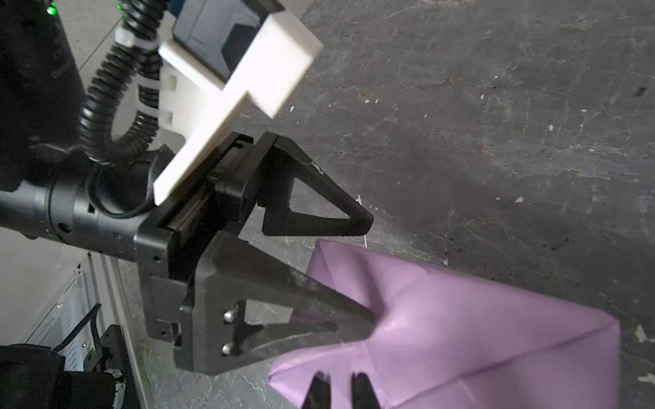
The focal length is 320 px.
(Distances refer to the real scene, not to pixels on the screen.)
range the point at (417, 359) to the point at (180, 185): 5 in
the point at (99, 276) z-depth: 22 in
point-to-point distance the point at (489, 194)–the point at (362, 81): 9 in
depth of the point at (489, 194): 11 in
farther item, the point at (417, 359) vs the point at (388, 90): the point at (388, 90)
